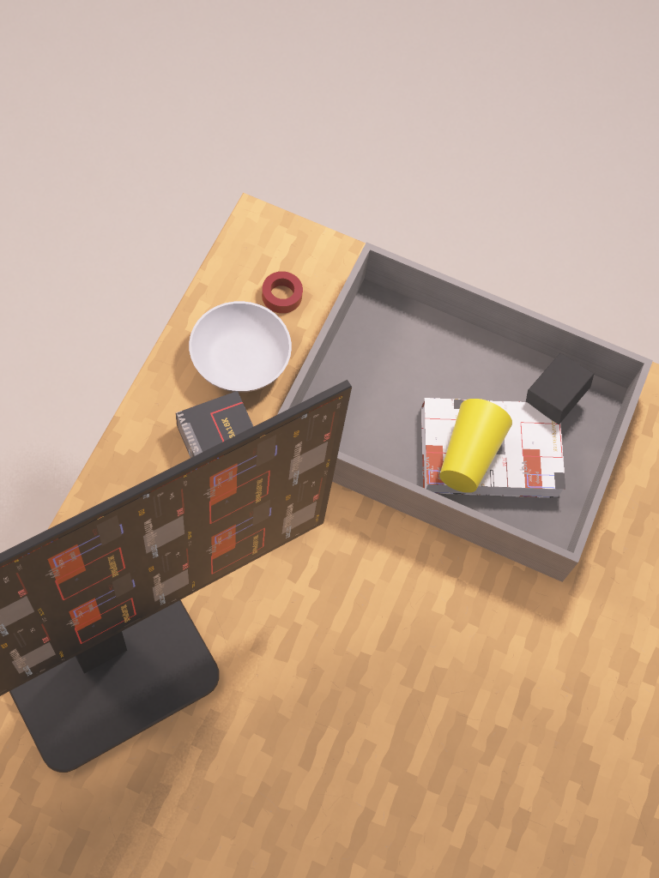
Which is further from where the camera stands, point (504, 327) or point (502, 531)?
point (504, 327)

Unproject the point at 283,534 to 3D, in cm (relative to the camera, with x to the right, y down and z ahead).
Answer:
(-5.0, 10.4, 133.7)

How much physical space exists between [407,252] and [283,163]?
351 mm

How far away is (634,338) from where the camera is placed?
8.602 ft

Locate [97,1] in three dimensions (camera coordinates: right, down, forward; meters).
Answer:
(-0.547, -1.032, 2.891)

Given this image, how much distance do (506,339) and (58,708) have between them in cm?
74.6

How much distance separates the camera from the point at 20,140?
8.892 feet

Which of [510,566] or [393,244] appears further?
[393,244]

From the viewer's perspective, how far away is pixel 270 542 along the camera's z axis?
1.336m

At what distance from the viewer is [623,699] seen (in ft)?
4.785

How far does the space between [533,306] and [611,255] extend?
0.759ft

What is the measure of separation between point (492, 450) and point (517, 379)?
0.175m

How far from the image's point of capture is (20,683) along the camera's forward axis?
1.280 meters

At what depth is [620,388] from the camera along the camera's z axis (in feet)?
5.345

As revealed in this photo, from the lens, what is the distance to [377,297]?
1.659 meters

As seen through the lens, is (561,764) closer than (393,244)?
Yes

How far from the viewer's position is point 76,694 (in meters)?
1.401
